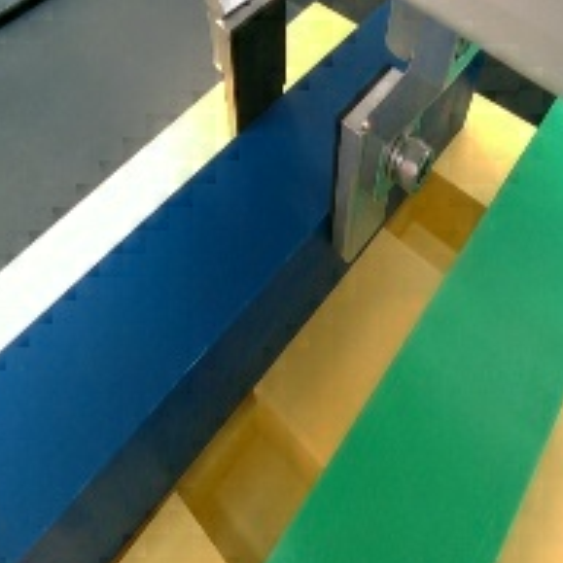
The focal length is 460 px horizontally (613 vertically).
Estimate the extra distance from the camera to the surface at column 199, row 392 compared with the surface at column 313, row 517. 2.7 centimetres
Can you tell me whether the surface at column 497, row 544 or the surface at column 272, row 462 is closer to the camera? the surface at column 497, row 544
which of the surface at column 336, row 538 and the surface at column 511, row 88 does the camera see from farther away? the surface at column 511, row 88
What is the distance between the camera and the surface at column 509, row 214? 14.1 centimetres
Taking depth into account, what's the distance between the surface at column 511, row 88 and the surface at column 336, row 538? 24.0 centimetres
